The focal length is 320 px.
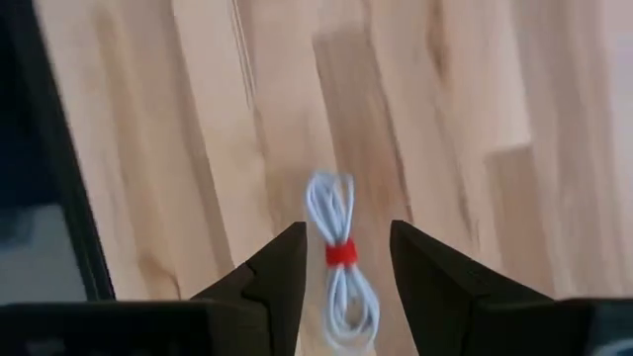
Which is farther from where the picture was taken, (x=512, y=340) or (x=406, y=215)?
(x=406, y=215)

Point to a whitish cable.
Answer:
(339,262)

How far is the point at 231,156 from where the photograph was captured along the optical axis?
0.767ft

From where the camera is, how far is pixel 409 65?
0.722ft

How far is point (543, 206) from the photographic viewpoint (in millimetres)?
220

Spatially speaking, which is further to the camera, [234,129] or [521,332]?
[234,129]

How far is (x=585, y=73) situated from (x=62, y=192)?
15.26 inches

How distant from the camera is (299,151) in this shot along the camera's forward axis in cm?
23.0

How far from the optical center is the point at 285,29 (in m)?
0.23

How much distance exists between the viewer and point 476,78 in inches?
8.57

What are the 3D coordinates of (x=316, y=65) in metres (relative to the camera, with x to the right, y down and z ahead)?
(-0.005, -0.079, 0.225)

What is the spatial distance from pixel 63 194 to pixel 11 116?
71mm

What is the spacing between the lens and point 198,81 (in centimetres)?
23.2

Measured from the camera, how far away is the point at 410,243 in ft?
0.28

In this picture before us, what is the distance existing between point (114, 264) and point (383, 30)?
10.50 inches

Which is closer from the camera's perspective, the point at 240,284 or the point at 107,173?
the point at 240,284

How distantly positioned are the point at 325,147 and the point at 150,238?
0.494ft

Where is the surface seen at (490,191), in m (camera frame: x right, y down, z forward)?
(0.117, 0.009, 0.222)
